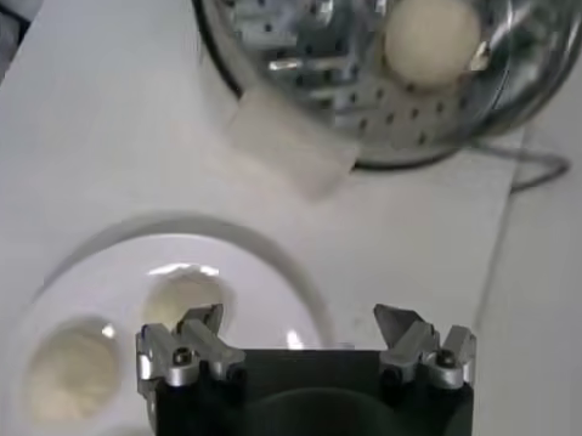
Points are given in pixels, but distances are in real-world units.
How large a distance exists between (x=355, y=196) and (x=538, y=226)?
0.821ft

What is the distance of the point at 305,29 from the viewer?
1.049 feet

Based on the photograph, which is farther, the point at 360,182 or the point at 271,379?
the point at 360,182

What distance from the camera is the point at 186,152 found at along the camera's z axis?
42.8 centimetres

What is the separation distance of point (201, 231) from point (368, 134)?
0.663 feet

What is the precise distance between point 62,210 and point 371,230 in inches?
13.07

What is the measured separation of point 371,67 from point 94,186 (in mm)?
294

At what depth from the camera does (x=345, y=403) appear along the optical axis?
0.134 metres

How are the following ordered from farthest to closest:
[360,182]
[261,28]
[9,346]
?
[360,182] > [9,346] > [261,28]

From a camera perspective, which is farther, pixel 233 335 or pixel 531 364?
pixel 531 364

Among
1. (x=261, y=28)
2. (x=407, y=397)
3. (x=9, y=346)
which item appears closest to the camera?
(x=407, y=397)

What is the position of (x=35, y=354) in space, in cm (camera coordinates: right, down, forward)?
(-24.4, 13.0, 37.1)

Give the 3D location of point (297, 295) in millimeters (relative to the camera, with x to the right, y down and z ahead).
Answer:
(6, 84, 433)

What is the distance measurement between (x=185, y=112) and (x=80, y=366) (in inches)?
11.03

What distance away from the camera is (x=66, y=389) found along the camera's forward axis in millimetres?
377

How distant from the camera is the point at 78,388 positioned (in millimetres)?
379

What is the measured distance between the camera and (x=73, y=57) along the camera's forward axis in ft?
1.355

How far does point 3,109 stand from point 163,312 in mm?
262

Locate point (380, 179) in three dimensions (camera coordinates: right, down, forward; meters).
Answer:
(0.106, -0.046, 0.473)

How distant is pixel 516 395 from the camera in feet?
1.585

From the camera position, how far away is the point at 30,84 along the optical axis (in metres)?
0.401

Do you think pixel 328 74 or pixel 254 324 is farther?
pixel 254 324

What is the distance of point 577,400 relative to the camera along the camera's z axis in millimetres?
501
